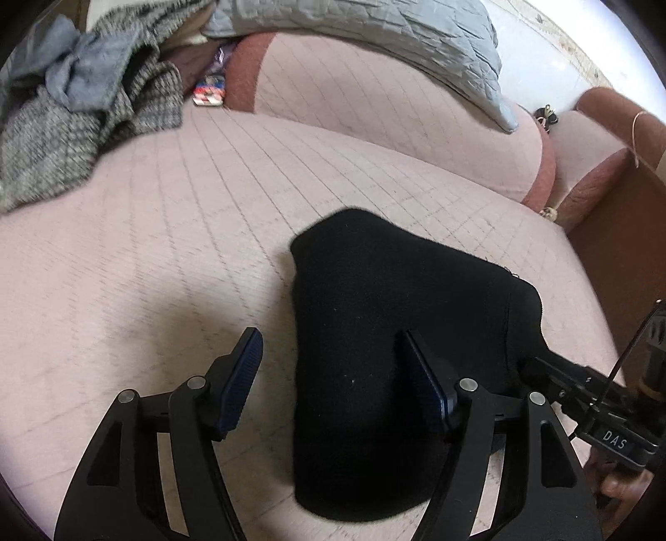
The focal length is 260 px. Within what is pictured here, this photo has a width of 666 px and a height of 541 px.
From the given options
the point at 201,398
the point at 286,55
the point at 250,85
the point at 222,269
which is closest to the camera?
the point at 201,398

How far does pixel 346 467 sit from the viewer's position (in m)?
0.07

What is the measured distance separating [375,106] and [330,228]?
0.39m

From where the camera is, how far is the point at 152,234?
0.18 meters

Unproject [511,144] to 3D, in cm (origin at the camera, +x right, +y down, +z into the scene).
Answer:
(37.9, -26.8, 38.4)

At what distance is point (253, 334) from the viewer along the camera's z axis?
0.355ft

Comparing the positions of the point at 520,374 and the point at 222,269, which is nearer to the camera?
the point at 520,374

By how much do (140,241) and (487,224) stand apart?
42.1 cm

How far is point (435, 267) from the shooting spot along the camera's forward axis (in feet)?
0.44

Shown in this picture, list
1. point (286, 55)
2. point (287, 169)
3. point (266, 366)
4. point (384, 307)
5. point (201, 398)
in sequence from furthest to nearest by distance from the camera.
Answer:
1. point (286, 55)
2. point (287, 169)
3. point (266, 366)
4. point (384, 307)
5. point (201, 398)

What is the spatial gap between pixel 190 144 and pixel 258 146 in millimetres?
96

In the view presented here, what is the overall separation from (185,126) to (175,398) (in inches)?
16.32

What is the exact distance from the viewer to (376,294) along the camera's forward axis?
0.367 ft

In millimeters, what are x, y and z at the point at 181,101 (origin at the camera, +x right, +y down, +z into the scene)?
(-266, -307, 326)

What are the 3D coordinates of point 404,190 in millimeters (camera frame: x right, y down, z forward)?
(96, -106, 310)

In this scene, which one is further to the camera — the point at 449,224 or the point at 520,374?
the point at 449,224

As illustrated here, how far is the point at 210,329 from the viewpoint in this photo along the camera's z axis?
5.76 inches

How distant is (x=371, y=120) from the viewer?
1.343ft

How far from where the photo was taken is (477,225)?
1.010 feet

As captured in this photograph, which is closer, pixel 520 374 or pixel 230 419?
pixel 230 419

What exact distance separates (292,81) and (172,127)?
23.0cm

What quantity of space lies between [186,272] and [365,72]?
1.455 ft

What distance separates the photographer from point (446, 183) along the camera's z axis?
0.37 meters
